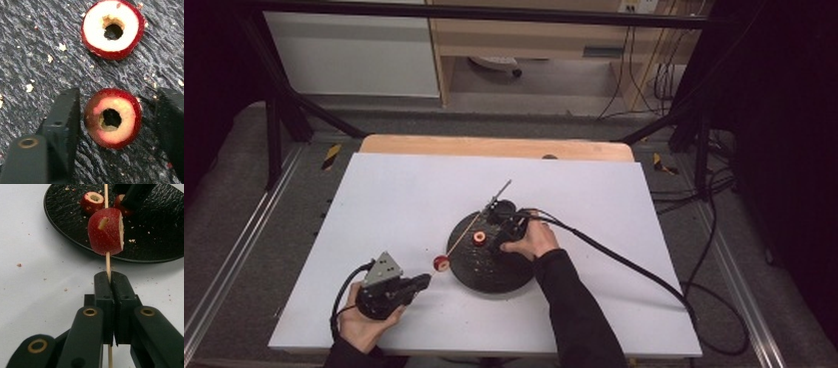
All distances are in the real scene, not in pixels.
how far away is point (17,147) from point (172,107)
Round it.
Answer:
5 cm.
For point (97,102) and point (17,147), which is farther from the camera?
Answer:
Point (97,102).
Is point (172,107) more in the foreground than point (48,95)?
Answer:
Yes.
